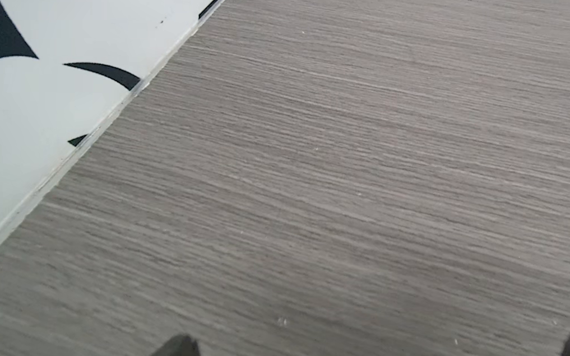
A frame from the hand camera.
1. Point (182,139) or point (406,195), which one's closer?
Point (406,195).
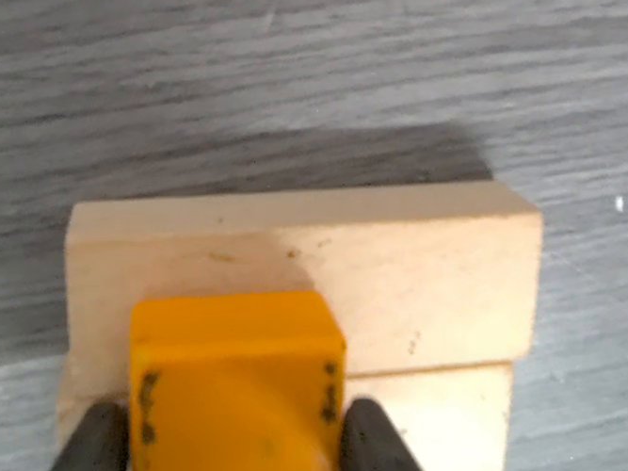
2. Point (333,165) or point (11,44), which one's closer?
Point (11,44).
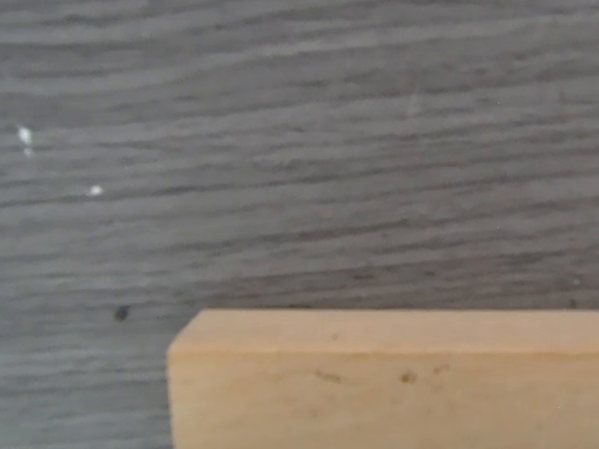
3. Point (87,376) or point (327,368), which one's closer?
Point (327,368).
